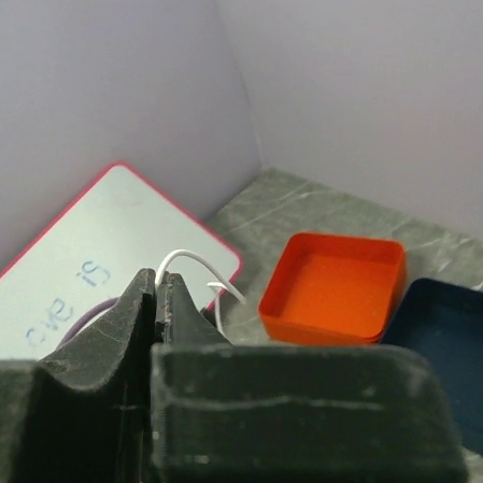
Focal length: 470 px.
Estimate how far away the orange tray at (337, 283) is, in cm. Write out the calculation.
Actual size ≈ 19.4 cm
Edge pixels: (269, 284), (400, 297)
Size in the image = sqrt((400 - 269)^2 + (297 - 284)^2) = 132 px
Distance = focal length * actual size / size in the image = 470 * 19.4 / 132 = 69.1 cm
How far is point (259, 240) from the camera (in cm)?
90.9
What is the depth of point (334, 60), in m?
0.75
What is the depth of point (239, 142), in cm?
102.9
